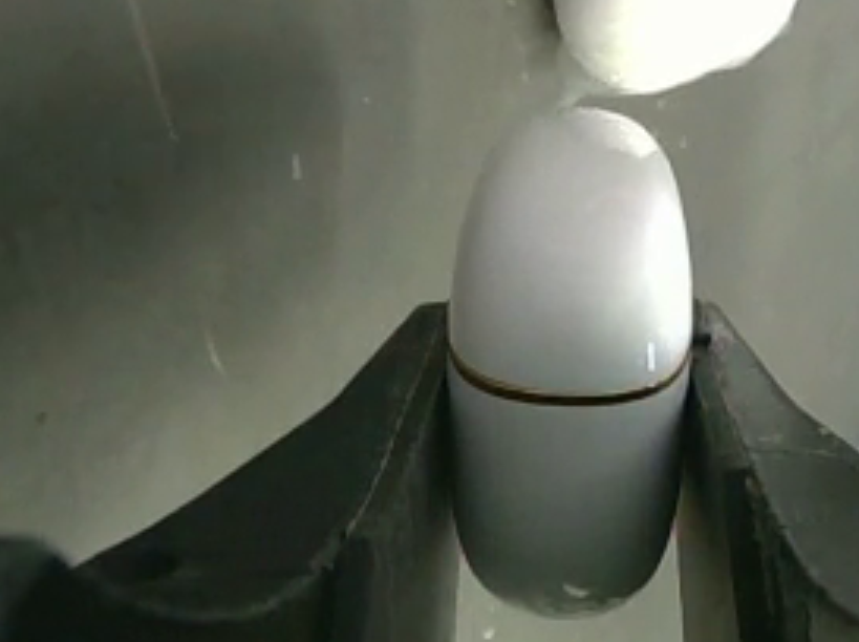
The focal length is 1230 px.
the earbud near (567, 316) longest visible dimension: 0.049 m
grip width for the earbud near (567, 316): 0.022 m
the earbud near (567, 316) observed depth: 0.107 m
